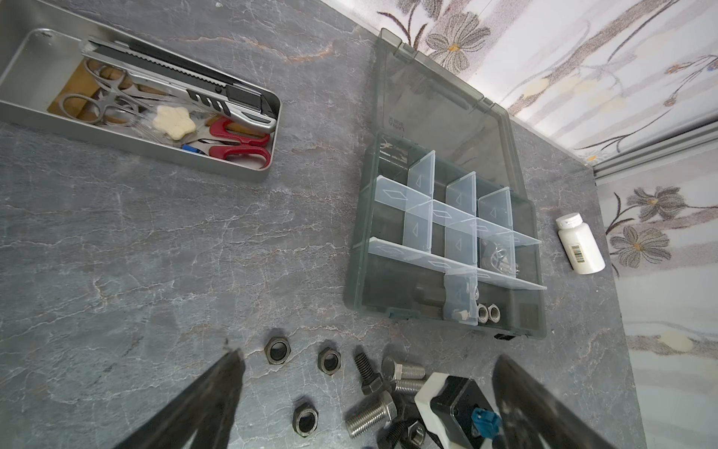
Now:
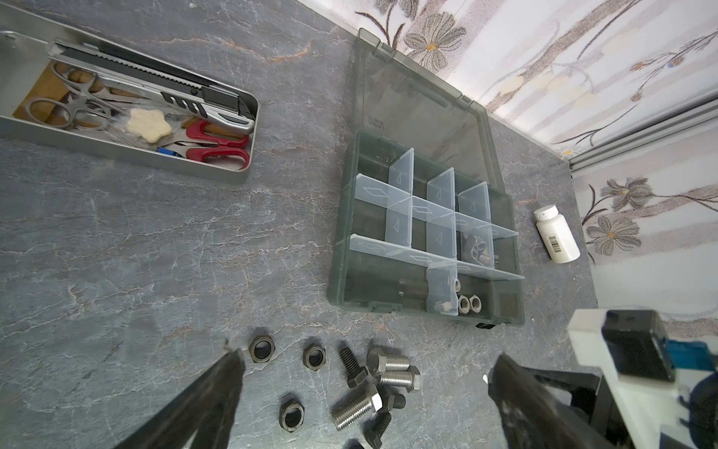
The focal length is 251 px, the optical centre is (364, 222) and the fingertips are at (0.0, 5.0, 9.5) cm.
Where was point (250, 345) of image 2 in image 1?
[266, 346]
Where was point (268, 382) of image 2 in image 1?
[282, 385]
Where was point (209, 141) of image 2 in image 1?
[231, 140]
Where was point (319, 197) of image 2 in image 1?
[337, 198]
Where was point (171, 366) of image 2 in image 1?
[189, 364]
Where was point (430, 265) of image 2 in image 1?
[449, 271]
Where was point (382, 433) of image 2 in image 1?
[395, 443]
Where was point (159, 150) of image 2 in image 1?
[183, 147]
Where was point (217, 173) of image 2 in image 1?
[238, 171]
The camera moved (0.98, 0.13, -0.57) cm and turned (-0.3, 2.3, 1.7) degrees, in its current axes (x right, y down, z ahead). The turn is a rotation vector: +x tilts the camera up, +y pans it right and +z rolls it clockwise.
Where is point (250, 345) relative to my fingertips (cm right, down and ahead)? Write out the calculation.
Same point in image 1: (266, 346)
Lens distortion: small
Corrected for the turn = (266, 346) rotated by (0.3, -2.3, -1.7) degrees = (258, 349)
Parallax in x = 258 - 250 = 8 px, too small to triangulate
Depth ~ 23.1 cm
Right of the camera ~ -10.6 cm
Down from the camera ~ 10.7 cm
Offset = (right, down, depth) - fingertips = (-10.6, 10.7, 23.1) - (0.0, 5.0, 9.5) = (-10.6, 5.7, 13.6) cm
Between the fingers? no
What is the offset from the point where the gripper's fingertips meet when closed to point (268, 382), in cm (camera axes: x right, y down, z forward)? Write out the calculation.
Same point in image 1: (282, 385)
Lens distortion: small
Corrected for the turn = (282, 385) rotated by (0.3, -2.3, -1.7) degrees = (276, 388)
Parallax in x = 276 - 268 = 8 px, too small to triangulate
Depth ~ 23.6 cm
Right of the camera ~ -9.1 cm
Down from the camera ~ 14.2 cm
Offset = (right, down, depth) - fingertips = (-9.1, 14.2, 23.6) - (0.0, 5.0, 9.5) = (-9.1, 9.2, 14.1) cm
Between the fingers? no
